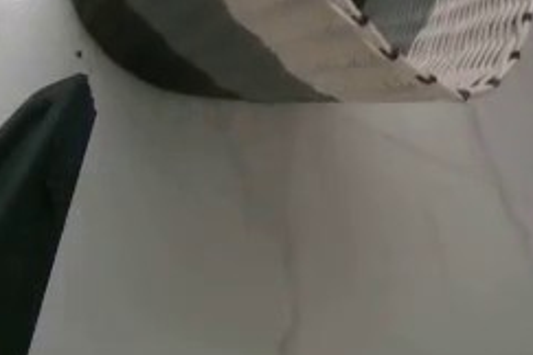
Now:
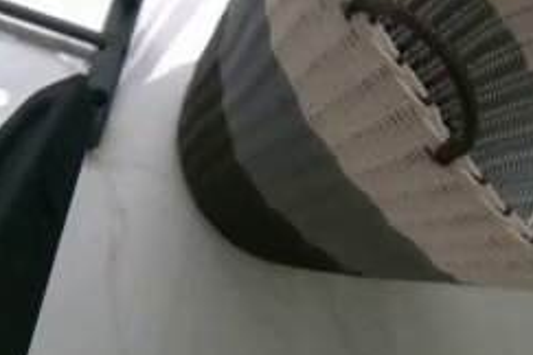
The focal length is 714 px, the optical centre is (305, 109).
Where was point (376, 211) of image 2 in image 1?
[221, 2]
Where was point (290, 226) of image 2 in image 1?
[157, 34]
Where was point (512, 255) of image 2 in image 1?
[349, 45]
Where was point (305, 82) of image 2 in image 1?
out of view
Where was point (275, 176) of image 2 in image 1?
out of view
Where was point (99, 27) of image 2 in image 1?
out of view
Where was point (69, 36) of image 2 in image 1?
out of view
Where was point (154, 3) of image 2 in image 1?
out of view
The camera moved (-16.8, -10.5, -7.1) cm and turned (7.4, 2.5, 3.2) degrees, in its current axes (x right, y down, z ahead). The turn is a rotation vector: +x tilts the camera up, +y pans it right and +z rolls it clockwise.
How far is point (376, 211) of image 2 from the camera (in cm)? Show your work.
In image 1: (221, 2)
Lens distortion: small
Without the rotation = (221, 2) rotated by (-7.4, -2.5, -3.2) degrees = (187, 100)
Disparity in x = 187 − 376 = -189 px
Pixels from centre = 187 − 305 = -118 px
Depth = (focal length × move right − pixels from centre × move ahead) / disparity = (714 × (-16.8) − (-118) × (-7.1)) / (-189) = (-11995.2 − 837.8) / (-189) = -12833 / (-189) = 67.9 cm
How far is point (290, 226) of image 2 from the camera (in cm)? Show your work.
In image 1: (157, 34)
Lens distortion: small
Without the rotation = (157, 34) rotated by (-7.4, -2.5, -3.2) degrees = (123, 135)
Disparity in x = 123 − 290 = -167 px
Pixels from centre = 123 − 305 = -182 px
Depth = (focal length × move right − pixels from centre × move ahead) / disparity = (714 × (-16.8) − (-182) × (-7.1)) / (-167) = (-11995.2 − 1292.2) / (-167) = -13287.4 / (-167) = 79.6 cm
